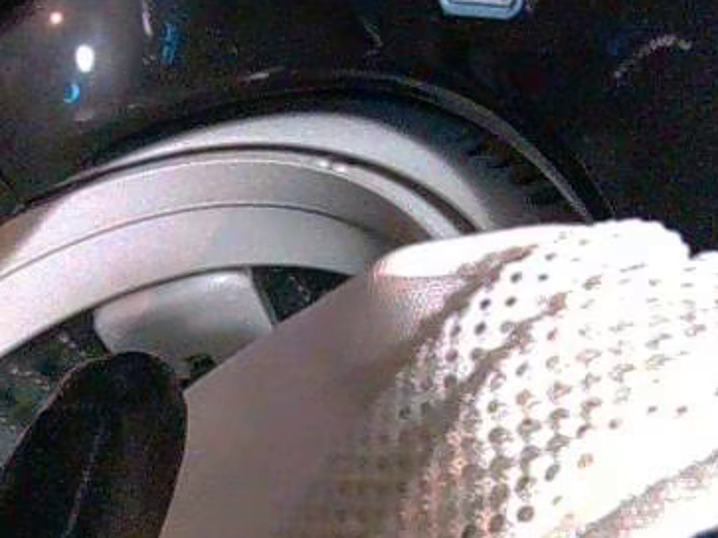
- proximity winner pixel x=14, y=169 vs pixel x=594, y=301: pixel x=594, y=301
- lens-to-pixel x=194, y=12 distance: 36.6cm
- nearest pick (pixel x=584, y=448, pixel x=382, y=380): pixel x=584, y=448
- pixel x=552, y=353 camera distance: 7.9cm
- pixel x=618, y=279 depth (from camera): 8.4cm
